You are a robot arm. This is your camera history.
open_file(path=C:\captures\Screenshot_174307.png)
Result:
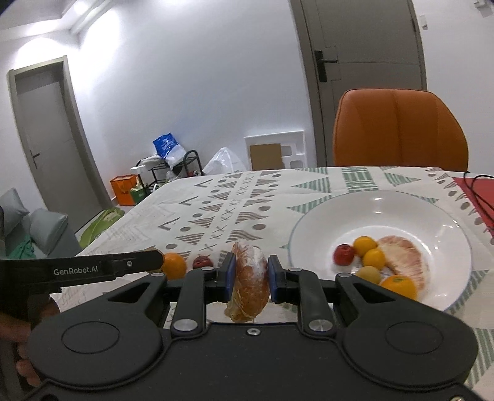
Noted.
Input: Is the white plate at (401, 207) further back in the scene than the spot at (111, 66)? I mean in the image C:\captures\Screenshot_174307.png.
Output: No.
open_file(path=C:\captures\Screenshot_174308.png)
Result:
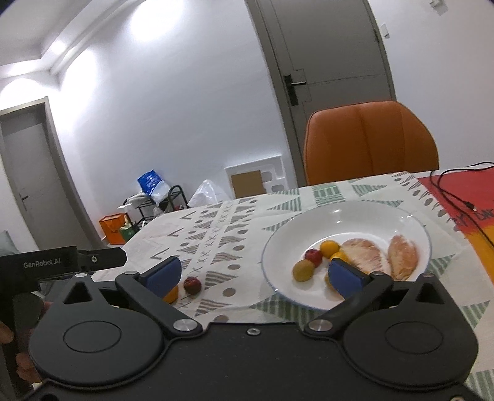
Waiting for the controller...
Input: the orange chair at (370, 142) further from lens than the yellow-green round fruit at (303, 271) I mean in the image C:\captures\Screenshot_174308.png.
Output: Yes.
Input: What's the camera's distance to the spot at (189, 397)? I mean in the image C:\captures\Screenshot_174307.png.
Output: ~1.3in.
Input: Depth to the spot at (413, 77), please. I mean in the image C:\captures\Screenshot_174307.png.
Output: ~44.3in.
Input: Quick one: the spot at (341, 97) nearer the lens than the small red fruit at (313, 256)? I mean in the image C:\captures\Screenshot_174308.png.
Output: No.
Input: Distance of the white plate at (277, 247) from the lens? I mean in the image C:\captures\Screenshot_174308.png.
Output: ~11.9in.
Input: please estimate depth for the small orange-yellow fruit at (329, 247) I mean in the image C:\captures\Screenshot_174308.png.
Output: ~11.0in.
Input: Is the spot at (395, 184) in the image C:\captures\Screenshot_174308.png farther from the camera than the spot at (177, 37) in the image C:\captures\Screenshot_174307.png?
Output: No.
